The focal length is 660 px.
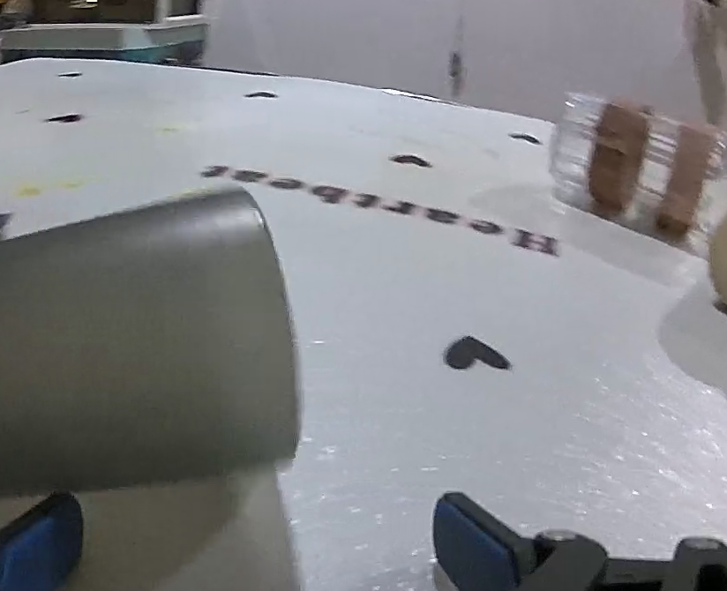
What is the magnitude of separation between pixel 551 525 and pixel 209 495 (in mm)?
96

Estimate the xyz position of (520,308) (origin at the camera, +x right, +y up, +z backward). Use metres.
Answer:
(0.069, -0.005, -0.285)

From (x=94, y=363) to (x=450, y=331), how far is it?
162mm

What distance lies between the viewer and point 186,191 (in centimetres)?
36.3

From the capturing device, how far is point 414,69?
49.17 inches

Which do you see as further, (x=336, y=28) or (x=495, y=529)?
(x=336, y=28)

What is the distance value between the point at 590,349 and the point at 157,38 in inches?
44.84

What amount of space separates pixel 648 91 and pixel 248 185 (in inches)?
40.14

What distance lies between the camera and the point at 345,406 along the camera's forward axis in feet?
0.685

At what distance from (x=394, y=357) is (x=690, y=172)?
0.259 m

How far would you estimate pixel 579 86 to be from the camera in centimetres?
116.4

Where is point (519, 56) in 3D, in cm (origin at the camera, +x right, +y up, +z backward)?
(30.8, 45.6, -117.7)

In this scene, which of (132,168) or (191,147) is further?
(191,147)

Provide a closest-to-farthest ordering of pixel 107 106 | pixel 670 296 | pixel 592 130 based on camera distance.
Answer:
pixel 670 296, pixel 592 130, pixel 107 106

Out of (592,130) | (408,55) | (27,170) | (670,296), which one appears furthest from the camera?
(408,55)

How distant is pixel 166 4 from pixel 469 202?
3.285 ft

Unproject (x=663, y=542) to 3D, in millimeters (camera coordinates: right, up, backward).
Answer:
(90, -70, -169)

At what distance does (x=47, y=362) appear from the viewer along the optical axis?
122mm

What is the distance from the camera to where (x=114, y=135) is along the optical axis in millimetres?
457

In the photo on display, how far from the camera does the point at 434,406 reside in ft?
0.702

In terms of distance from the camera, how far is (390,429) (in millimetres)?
201

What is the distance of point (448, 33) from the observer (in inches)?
47.23

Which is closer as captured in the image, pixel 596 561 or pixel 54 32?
pixel 596 561
